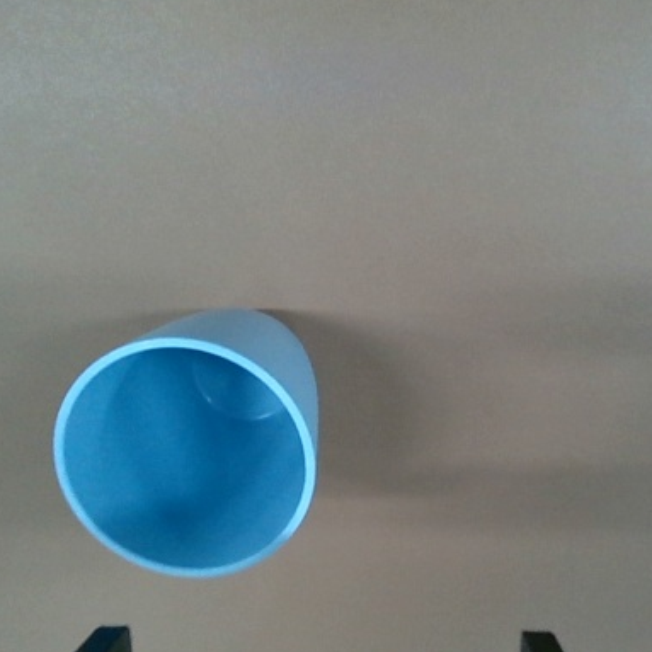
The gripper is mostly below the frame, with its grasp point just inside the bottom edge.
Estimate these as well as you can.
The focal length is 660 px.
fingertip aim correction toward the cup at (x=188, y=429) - 0.07 meters left; 0.04 meters up.
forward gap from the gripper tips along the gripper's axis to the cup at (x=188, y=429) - 0.12 meters.
